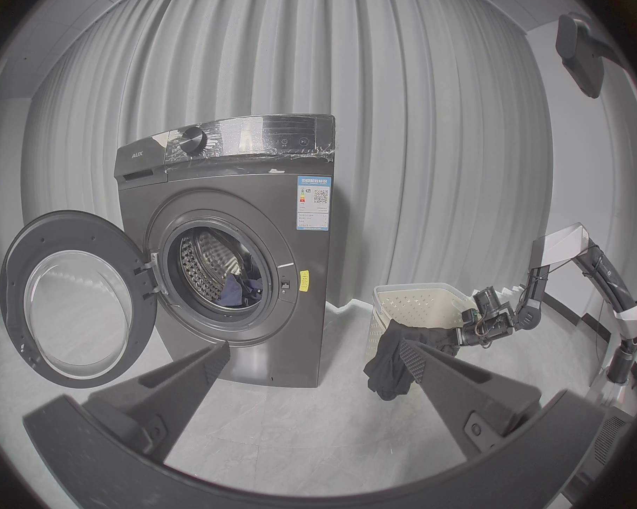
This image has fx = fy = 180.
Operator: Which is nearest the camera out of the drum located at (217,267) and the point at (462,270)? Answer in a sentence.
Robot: In the depth comparison of the drum located at (217,267) and the point at (462,270), the closer one is the drum located at (217,267).
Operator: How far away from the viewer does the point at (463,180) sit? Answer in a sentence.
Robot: From the lens, the point at (463,180) is about 91.7 centimetres away.
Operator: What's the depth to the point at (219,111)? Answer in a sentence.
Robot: The distance from the camera to the point at (219,111) is 70.0 centimetres.
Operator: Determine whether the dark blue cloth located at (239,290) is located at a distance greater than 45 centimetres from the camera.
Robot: yes
